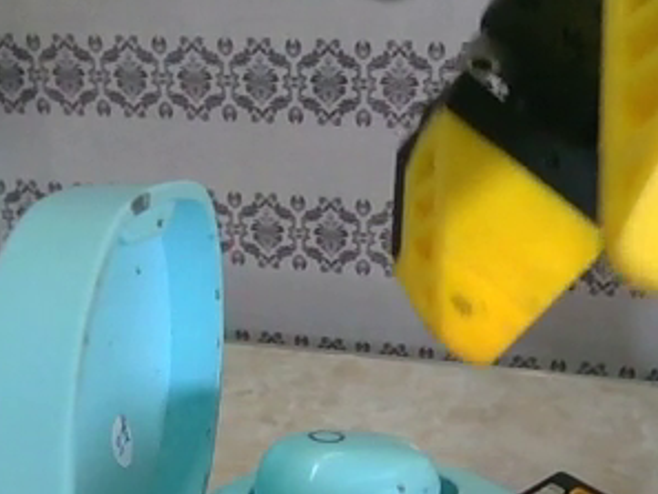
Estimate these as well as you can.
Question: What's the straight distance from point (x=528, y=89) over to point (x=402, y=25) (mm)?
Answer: 496 mm

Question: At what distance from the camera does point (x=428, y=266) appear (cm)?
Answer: 21.1 cm

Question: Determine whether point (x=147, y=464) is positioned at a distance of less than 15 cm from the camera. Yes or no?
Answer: Yes

